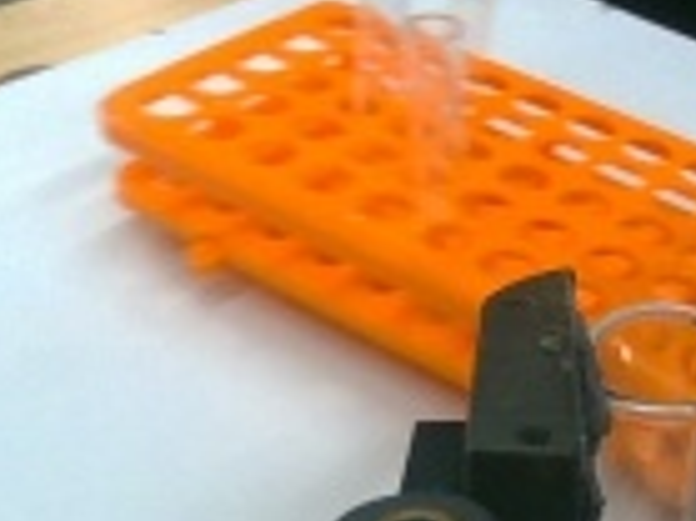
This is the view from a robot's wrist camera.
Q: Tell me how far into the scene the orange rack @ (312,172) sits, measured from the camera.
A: 35.2 cm
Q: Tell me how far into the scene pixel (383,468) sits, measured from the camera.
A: 31.5 cm
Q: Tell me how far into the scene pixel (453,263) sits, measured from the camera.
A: 31.2 cm
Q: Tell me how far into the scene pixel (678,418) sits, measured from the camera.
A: 8.7 cm
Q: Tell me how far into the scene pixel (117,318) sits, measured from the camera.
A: 36.8 cm
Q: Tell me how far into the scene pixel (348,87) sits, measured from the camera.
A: 39.7 cm
